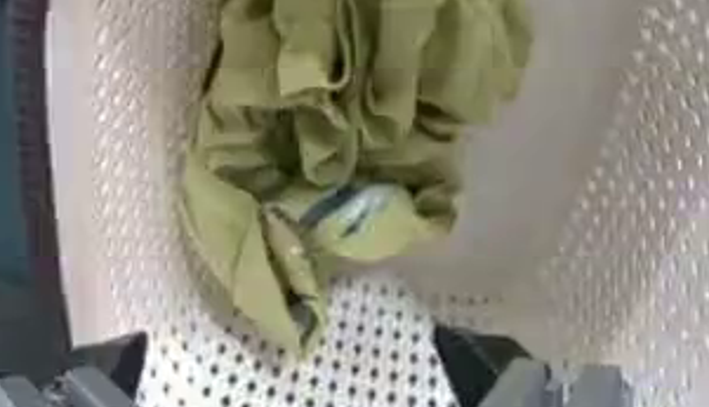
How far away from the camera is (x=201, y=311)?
1.437ft

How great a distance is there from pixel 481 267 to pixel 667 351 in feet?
0.40

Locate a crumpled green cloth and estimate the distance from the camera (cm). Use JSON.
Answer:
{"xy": [345, 36], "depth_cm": 34.4}

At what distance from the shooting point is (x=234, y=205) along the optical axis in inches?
15.66

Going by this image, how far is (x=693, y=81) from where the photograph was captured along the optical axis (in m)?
0.38

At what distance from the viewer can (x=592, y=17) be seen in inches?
15.85

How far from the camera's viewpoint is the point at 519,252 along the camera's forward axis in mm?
482

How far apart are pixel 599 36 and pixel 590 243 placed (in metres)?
0.11

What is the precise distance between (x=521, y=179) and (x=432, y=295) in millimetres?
95

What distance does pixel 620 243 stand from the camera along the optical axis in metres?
0.43

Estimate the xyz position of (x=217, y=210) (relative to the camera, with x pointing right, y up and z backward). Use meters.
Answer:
(-0.071, -0.004, -0.398)

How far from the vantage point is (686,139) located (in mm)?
387

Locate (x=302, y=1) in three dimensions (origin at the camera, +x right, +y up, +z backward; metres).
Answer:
(-0.023, 0.088, -0.334)

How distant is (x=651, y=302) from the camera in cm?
41.2
